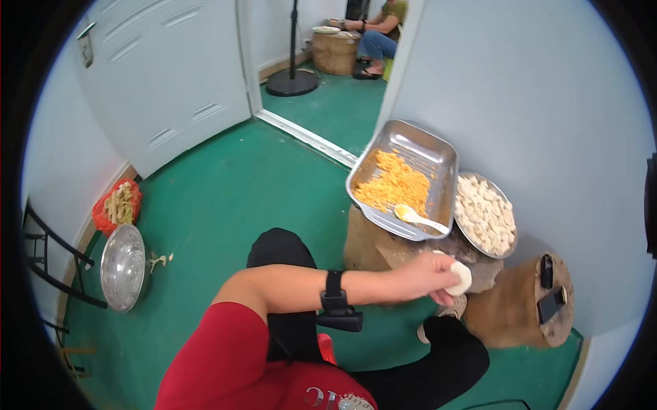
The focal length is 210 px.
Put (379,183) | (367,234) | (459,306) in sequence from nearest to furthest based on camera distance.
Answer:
(367,234), (379,183), (459,306)

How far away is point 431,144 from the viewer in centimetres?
59.0

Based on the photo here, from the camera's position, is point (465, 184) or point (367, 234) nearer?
point (367, 234)

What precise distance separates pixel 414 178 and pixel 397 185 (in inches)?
2.13

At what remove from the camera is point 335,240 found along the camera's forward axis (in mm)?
855

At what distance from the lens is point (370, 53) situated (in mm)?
1547

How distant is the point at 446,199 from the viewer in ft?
1.58

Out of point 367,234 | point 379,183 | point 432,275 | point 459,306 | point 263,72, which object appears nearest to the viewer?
point 432,275

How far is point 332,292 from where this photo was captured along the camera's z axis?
0.26 meters

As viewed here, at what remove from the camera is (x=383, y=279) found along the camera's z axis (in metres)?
0.26

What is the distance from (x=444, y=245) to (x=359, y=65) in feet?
7.41

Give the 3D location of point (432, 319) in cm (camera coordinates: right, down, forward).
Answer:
(30.3, 38.0, 58.3)

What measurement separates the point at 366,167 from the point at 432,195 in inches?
7.66

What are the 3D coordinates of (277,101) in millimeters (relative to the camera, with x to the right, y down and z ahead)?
(-486, -785, 1379)

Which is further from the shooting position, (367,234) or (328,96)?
(328,96)

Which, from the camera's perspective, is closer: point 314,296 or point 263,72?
point 314,296

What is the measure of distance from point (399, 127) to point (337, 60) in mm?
1478

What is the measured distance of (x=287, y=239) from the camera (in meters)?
0.38

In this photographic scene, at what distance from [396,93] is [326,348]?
84.7cm

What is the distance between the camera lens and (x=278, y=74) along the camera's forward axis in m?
1.47

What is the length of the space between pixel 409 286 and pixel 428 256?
0.05 m

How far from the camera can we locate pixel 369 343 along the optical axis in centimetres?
69.5

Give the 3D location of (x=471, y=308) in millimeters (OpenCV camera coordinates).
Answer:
(536, 425, 675)
